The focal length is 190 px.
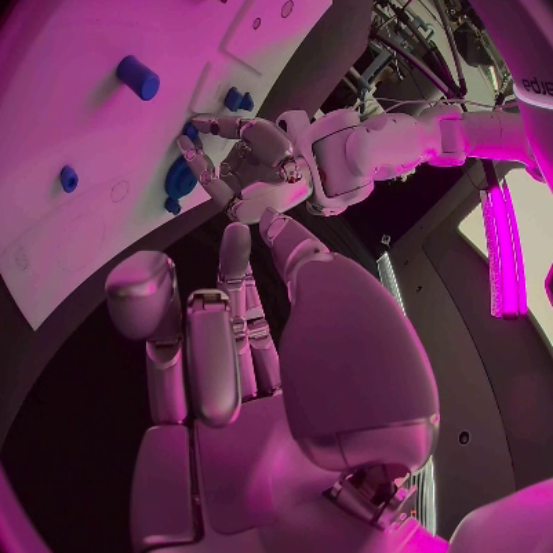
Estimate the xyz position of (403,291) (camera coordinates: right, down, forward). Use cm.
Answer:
(151.4, 13.6, 191.6)

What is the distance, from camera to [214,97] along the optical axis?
0.613 feet

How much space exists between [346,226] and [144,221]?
2.500 metres

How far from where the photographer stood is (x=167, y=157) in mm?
202

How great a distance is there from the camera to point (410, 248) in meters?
2.177

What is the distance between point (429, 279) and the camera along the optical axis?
5.435 feet

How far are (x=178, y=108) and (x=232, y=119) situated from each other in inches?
2.50

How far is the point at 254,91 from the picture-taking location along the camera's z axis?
245 millimetres

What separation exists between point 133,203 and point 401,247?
2.954 m

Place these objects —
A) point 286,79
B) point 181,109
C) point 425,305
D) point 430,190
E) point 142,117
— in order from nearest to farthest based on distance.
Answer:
1. point 142,117
2. point 181,109
3. point 286,79
4. point 425,305
5. point 430,190

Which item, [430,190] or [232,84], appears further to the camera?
[430,190]

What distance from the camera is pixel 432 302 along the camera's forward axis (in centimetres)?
149.1

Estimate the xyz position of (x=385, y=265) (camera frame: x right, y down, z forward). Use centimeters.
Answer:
(158.9, -14.1, 244.8)

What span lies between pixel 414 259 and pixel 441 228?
0.545 m

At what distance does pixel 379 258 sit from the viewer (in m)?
2.640

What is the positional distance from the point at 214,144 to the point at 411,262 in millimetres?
2546

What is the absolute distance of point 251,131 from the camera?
0.549 ft

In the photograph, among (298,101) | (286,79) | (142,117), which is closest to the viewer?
(142,117)

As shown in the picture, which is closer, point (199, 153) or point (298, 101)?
point (199, 153)

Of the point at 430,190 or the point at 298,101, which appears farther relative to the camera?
the point at 430,190

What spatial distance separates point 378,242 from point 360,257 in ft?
1.914

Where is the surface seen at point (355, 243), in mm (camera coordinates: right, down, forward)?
(1045, -361, 2347)

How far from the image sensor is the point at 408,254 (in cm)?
215.3
